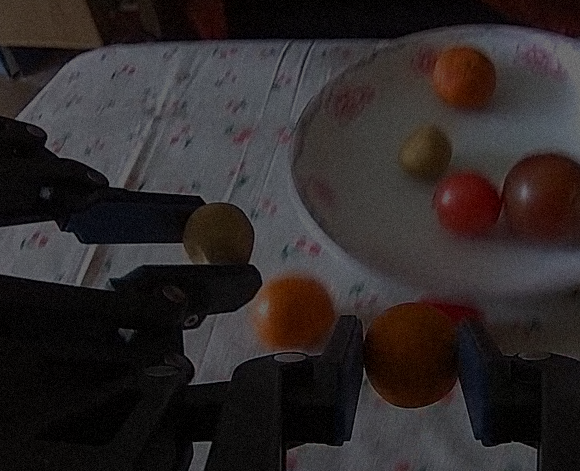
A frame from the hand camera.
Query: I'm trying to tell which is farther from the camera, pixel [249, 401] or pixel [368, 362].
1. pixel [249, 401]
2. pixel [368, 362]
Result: 2. pixel [368, 362]
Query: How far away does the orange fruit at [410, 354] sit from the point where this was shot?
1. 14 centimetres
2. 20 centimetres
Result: 1. 14 centimetres
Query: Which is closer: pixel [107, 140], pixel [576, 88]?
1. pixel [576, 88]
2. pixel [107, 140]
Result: 1. pixel [576, 88]
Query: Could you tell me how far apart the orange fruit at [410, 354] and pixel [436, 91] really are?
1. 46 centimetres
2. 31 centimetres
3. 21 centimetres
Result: 3. 21 centimetres
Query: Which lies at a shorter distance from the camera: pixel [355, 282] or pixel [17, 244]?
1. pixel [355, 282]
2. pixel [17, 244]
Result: 1. pixel [355, 282]
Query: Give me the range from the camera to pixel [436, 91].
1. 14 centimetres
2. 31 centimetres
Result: 2. 31 centimetres
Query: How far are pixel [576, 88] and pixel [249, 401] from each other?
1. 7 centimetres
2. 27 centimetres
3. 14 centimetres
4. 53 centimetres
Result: 2. 27 centimetres
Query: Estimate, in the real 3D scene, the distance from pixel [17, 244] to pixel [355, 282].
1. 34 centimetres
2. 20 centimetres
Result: 2. 20 centimetres
